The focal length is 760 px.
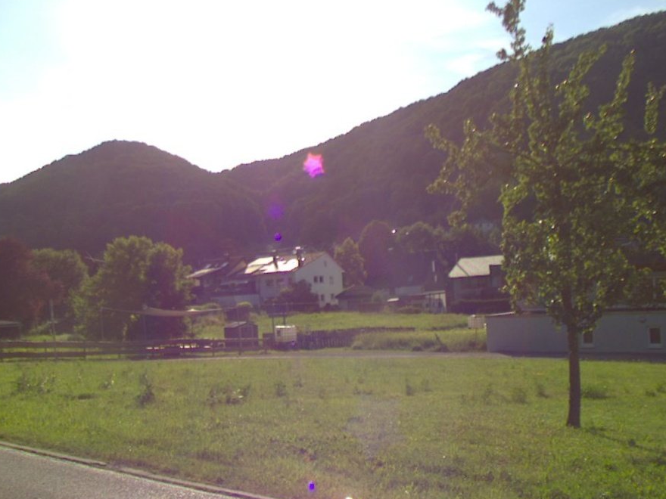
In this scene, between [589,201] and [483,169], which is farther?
[483,169]

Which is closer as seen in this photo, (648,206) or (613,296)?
(613,296)

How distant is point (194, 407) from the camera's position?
44.7 feet

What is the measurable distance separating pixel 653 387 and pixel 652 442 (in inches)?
411

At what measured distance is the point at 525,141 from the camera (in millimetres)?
12296

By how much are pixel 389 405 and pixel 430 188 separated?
573 centimetres

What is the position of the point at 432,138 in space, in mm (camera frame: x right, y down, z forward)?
(1460, -1589, 11519)

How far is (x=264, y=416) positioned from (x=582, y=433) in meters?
4.93

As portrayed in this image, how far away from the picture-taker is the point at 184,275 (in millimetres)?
66109

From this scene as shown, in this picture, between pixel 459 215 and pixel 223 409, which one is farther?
pixel 223 409

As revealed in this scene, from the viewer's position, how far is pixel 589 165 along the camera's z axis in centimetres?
1222

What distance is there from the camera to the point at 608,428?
11804 millimetres

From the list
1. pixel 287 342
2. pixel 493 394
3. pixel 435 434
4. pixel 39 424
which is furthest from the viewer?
pixel 287 342

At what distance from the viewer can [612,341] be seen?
37179mm

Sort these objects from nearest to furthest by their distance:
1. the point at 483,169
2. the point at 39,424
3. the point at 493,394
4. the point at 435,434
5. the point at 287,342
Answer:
the point at 39,424 → the point at 435,434 → the point at 483,169 → the point at 493,394 → the point at 287,342

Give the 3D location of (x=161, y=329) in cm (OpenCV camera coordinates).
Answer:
(-1400, 635, 6040)

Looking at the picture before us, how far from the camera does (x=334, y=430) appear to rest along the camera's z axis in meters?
10.9

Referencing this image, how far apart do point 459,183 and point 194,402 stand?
648 cm

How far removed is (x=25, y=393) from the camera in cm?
1517

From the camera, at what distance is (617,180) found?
434 inches

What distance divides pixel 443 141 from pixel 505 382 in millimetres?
12419

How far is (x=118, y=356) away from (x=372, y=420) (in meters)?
27.9

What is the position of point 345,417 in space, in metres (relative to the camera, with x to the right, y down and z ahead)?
(0.20, 2.70, 12.34)
